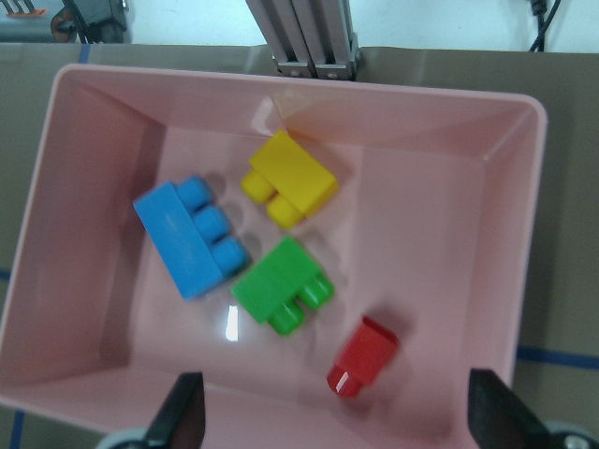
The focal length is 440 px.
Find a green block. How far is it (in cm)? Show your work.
Position in the image: (287, 275)
Opposite edges: (254, 316), (314, 261)
Size in pixels = sqrt((314 - 254)**2 + (316 - 261)**2) = 81 px
Actual size ~ 6.1 cm
Distance = focal length * actual size / size in pixels = 440 * 6.1 / 81 = 33.1 cm
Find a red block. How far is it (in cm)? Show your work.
Position in the image: (371, 348)
Opposite edges: (340, 395), (384, 327)
Size in pixels = sqrt((384 - 340)**2 + (395 - 327)**2) = 81 px
Actual size ~ 6.0 cm
Distance = focal length * actual size / size in pixels = 440 * 6.0 / 81 = 32.6 cm
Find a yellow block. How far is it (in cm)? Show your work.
Position in the image: (285, 173)
Opposite edges: (256, 152), (316, 210)
Size in pixels = sqrt((316 - 256)**2 + (210 - 152)**2) = 83 px
Actual size ~ 6.6 cm
Distance = focal length * actual size / size in pixels = 440 * 6.6 / 83 = 35.0 cm
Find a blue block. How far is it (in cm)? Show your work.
Position in the image: (188, 229)
Opposite edges: (164, 184), (219, 282)
Size in pixels = sqrt((219 - 164)**2 + (282 - 184)**2) = 112 px
Actual size ~ 9.2 cm
Distance = focal length * actual size / size in pixels = 440 * 9.2 / 112 = 36.1 cm
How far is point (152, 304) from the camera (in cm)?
38.1
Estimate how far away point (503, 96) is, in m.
0.244
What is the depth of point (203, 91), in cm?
30.6
